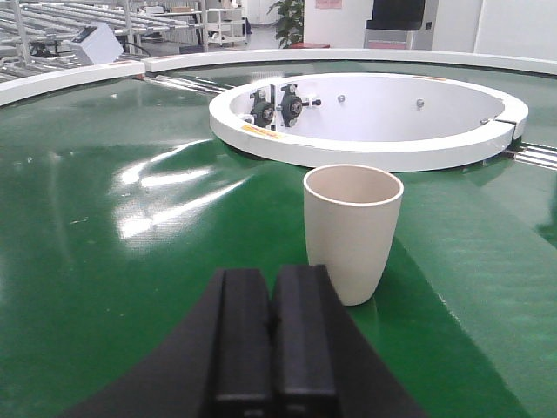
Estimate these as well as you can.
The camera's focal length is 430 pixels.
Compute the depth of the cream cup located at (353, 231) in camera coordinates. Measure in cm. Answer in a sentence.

Looking through the camera, the cream cup located at (353, 231) is about 31.0 cm away.

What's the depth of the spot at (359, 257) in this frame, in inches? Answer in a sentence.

Along the camera's viewing axis, the spot at (359, 257) is 12.7 in out.

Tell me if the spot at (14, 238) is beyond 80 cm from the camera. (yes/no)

No

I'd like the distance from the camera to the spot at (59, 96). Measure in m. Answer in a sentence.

The depth of the spot at (59, 96) is 1.048 m.

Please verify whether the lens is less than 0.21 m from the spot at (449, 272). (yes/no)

No

